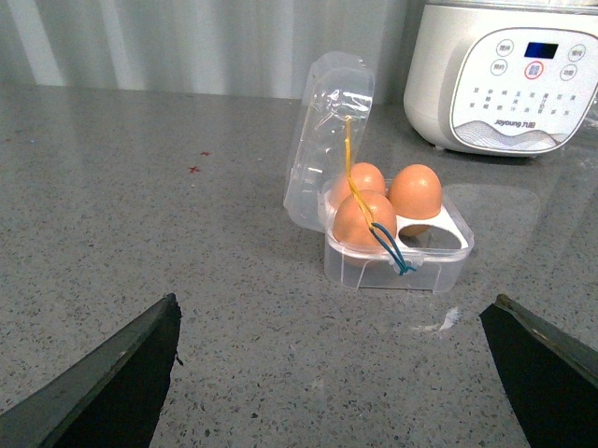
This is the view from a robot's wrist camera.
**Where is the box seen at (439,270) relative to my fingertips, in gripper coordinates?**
0.082 metres right, 0.073 metres down and 0.117 metres forward

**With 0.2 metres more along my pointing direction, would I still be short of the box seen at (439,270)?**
no

